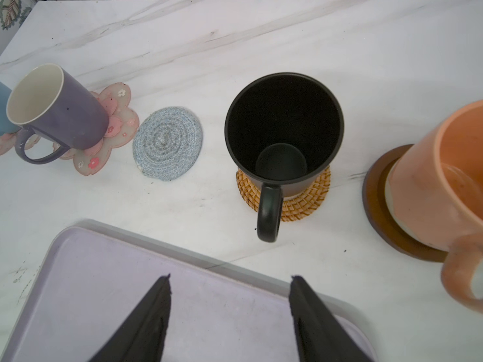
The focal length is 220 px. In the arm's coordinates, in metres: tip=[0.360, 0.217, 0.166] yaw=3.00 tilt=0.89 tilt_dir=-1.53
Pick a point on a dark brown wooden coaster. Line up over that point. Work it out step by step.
Dark brown wooden coaster: at (400, 240)
Where the gripper would land: (262, 278)
Offset right in the image ≈ 0.134 m
Offset up in the image ≈ 0.033 m
Image right, in the arm's axes = (cos(yaw), sin(yaw)) = (cos(3.00), sin(3.00)) = (-0.990, 0.141)
Image up, in the arm's axes = (-sin(yaw), cos(yaw)) = (-0.141, -0.990)
Move = offset right × image right + offset up × image up = 0.134 × (-0.990, 0.141) + 0.033 × (-0.141, -0.990) = (-0.137, -0.014) m
New position = tip + move = (0.360, 0.217) + (-0.137, -0.014) = (0.223, 0.203) m
Distance to move = √((-0.137)² + (-0.014)²) = 0.138 m
Already lined up (within 0.02 m)? 0.138 ≥ 0.02, so no
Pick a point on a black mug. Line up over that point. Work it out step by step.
Black mug: at (283, 128)
Where the gripper would land: (262, 278)
Offset right in the image ≈ 0.034 m
Offset up in the image ≈ 0.139 m
Image right, in the arm's axes = (cos(yaw), sin(yaw)) = (cos(3.00), sin(3.00)) = (-0.990, 0.141)
Image up, in the arm's axes = (-sin(yaw), cos(yaw)) = (-0.141, -0.990)
Move = offset right × image right + offset up × image up = 0.034 × (-0.990, 0.141) + 0.139 × (-0.141, -0.990) = (-0.053, -0.133) m
New position = tip + move = (0.360, 0.217) + (-0.053, -0.133) = (0.307, 0.084) m
Distance to move = √((-0.053)² + (-0.133)²) = 0.143 m
Already lined up (within 0.02 m)? 0.143 ≥ 0.02, so no
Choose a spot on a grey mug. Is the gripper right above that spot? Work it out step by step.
Grey mug: at (53, 106)
Where the gripper would land: (262, 278)
Offset right in the image ≈ -0.234 m
Offset up in the image ≈ 0.175 m
Image right, in the arm's axes = (cos(yaw), sin(yaw)) = (cos(3.00), sin(3.00)) = (-0.990, 0.141)
Image up, in the arm's axes = (-sin(yaw), cos(yaw)) = (-0.141, -0.990)
Move = offset right × image right + offset up × image up = -0.234 × (-0.990, 0.141) + 0.175 × (-0.141, -0.990) = (0.207, -0.206) m
New position = tip + move = (0.360, 0.217) + (0.207, -0.206) = (0.567, 0.011) m
Distance to move = √(0.207² + (-0.206)²) = 0.292 m
Lined up (within 0.02 m)? 0.292 ≥ 0.02, so no
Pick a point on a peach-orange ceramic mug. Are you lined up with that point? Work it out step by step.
Peach-orange ceramic mug: at (468, 185)
Where the gripper would land: (262, 278)
Offset right in the image ≈ 0.195 m
Offset up in the image ≈ 0.077 m
Image right, in the arm's axes = (cos(yaw), sin(yaw)) = (cos(3.00), sin(3.00)) = (-0.990, 0.141)
Image up, in the arm's axes = (-sin(yaw), cos(yaw)) = (-0.141, -0.990)
Move = offset right × image right + offset up × image up = 0.195 × (-0.990, 0.141) + 0.077 × (-0.141, -0.990) = (-0.204, -0.049) m
New position = tip + move = (0.360, 0.217) + (-0.204, -0.049) = (0.156, 0.168) m
Distance to move = √((-0.204)² + (-0.049)²) = 0.210 m
Lined up (within 0.02 m)? 0.210 ≥ 0.02, so no
